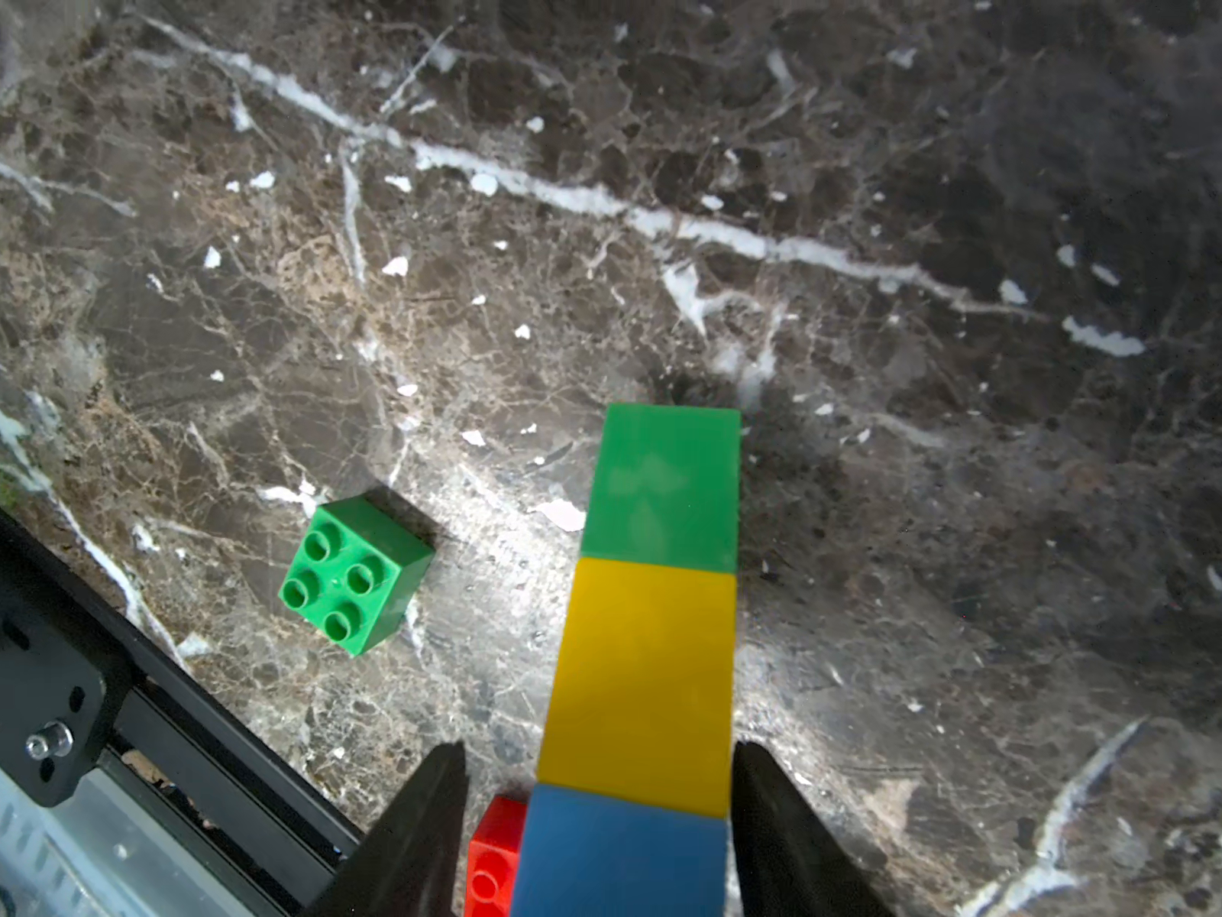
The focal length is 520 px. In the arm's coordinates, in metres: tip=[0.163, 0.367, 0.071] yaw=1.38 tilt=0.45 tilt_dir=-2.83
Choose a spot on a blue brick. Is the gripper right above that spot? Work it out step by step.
Blue brick: pixel (613, 857)
Spot straight below the gripper: (597, 765)
Gap right in the picture: about 0.007 m
Gap up in the picture: about 0.000 m
Picture right, in the arm's axes = (cos(yaw), sin(yaw)) = (cos(1.38), sin(1.38)) = (0.190, 0.982)
Picture up, in the arm's axes = (-sin(yaw), cos(yaw)) = (-0.982, 0.190)
Move = gap right * picture right + gap up * picture up = 0.007 * (0.190, 0.982) + 0.000 * (-0.982, 0.190) = (0.001, 0.007) m
New position = tip + move = (0.163, 0.367) + (0.001, 0.007) = (0.164, 0.374) m
Length of the move = sqrt(0.001^2 + 0.007^2) = 0.007 m
Lined up (within 0.02 m)? 0.007 < 0.02, so yes
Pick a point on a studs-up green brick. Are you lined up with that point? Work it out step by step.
Studs-up green brick: pixel (359, 565)
Spot straight below the gripper: (597, 765)
Gap right in the picture: about -0.078 m
Gap up in the picture: about 0.022 m
Picture right, in the arm's axes = (cos(yaw), sin(yaw)) = (cos(1.38), sin(1.38)) = (0.190, 0.982)
Picture up, in the arm's axes = (-sin(yaw), cos(yaw)) = (-0.982, 0.190)
Move = gap right * picture right + gap up * picture up = -0.078 * (0.190, 0.982) + 0.022 * (-0.982, 0.190) = (-0.036, -0.072) m
New position = tip + move = (0.163, 0.367) + (-0.036, -0.072) = (0.127, 0.295) m
Length of the move = sqrt((-0.036)^2 + (-0.072)^2) = 0.080 m
Lined up (within 0.02 m)? 0.080 >= 0.02, so no
